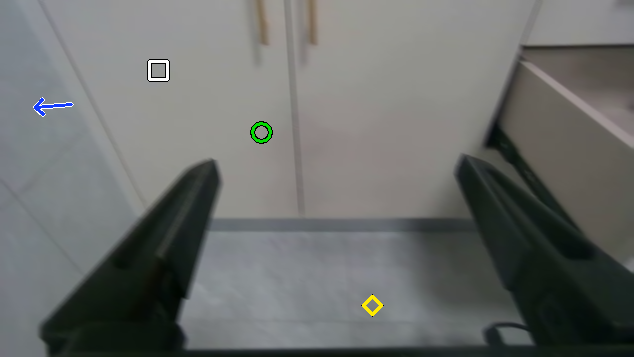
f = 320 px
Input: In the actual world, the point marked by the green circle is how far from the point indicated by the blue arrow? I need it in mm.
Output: 392 mm.
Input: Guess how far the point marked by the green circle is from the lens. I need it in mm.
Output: 688 mm.
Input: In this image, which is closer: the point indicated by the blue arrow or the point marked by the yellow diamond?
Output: The point indicated by the blue arrow.
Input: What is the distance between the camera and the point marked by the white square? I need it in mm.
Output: 597 mm.
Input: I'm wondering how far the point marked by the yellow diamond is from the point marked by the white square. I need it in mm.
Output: 713 mm.
